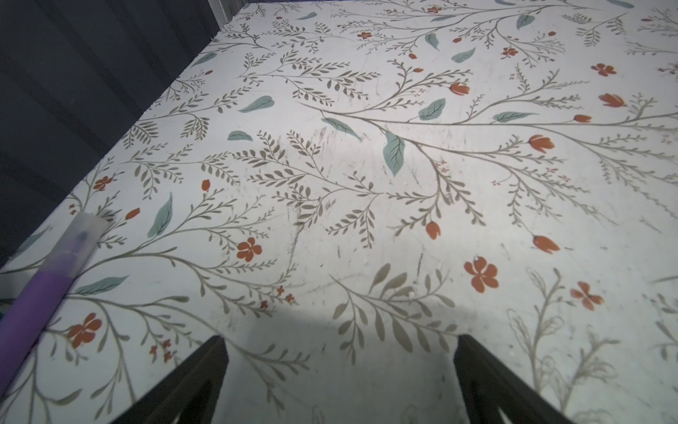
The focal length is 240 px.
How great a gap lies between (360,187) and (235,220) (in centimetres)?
8.5

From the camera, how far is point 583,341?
10.3 cm

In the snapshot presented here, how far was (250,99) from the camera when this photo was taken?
8.85 inches

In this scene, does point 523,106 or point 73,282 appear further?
point 523,106

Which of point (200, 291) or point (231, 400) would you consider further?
point (200, 291)

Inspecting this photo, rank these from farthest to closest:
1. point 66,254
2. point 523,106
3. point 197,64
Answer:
point 197,64 > point 523,106 > point 66,254

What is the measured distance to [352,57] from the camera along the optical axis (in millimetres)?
244

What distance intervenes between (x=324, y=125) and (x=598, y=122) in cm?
19.7

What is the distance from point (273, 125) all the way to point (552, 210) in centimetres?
20.1

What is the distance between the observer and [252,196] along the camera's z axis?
0.540 ft

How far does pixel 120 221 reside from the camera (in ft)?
0.541

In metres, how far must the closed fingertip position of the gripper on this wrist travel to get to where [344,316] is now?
0.024

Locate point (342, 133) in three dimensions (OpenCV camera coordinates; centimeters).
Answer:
(0.4, -5.7, 18.7)

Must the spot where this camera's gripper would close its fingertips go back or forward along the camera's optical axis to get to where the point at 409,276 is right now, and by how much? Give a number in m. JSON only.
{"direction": "forward", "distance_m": 0.031}

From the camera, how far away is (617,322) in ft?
0.347

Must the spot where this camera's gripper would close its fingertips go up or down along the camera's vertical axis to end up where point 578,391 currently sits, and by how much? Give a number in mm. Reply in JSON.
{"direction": "down", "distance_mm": 18}

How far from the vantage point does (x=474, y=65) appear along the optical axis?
21.4 cm

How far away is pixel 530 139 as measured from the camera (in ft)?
0.540

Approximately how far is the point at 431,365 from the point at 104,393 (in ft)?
0.503

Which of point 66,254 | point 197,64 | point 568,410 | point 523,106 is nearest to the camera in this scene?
point 568,410

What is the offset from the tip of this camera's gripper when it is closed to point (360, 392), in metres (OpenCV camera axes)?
(0.009, 0.023, 0.007)

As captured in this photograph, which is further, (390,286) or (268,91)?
(268,91)

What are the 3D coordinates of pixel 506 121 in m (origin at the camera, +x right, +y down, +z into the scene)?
(0.125, -0.062, 0.176)

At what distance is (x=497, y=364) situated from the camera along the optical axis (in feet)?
0.251

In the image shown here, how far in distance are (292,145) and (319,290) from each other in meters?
0.109

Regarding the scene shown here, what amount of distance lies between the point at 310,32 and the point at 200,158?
20.0 cm

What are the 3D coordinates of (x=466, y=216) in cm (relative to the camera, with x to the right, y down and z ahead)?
(7.6, 0.3, 14.0)
